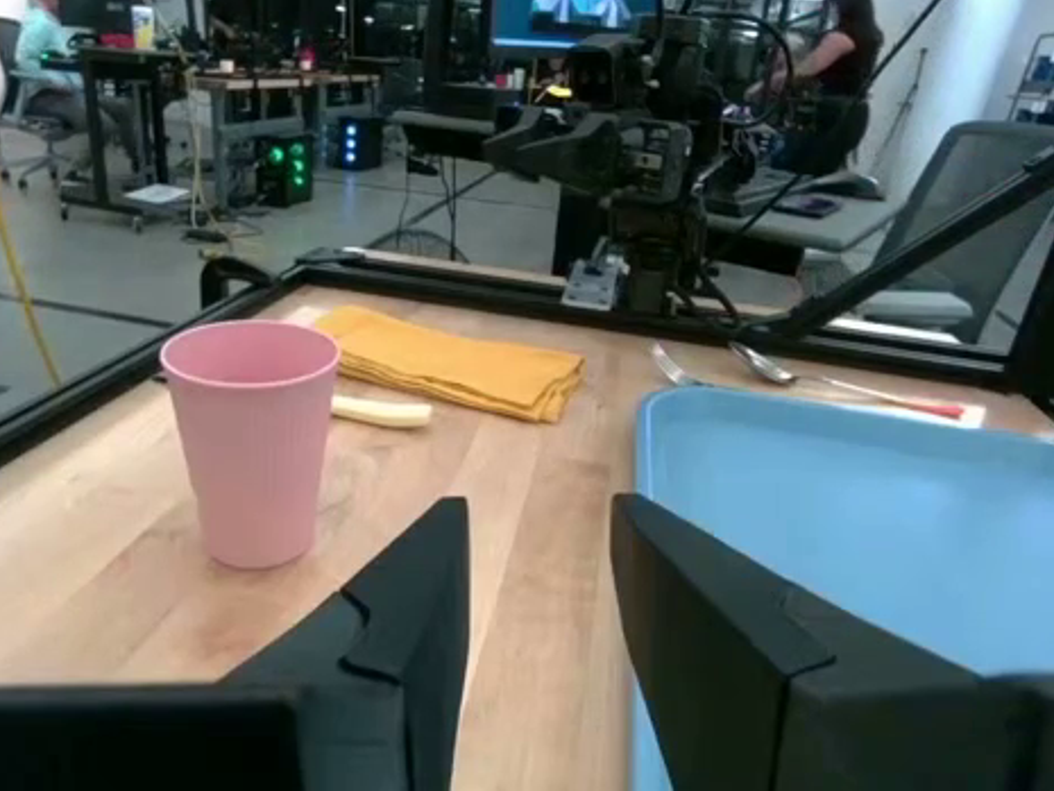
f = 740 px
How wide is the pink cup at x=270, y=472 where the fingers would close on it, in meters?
It measures about 0.065 meters.
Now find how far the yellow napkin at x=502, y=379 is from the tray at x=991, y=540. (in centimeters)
Straight line: 34.0 centimeters.
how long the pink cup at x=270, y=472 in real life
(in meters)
Looks like 0.126 meters.
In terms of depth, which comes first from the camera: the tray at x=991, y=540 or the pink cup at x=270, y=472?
the pink cup
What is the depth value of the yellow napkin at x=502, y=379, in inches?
Close to 23.2 inches.
